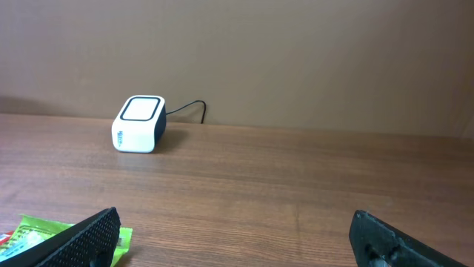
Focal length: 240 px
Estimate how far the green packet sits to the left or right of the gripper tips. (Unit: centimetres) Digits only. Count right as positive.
-23.4
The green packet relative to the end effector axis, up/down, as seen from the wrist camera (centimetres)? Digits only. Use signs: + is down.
14.9
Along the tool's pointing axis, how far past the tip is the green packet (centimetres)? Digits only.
13.5
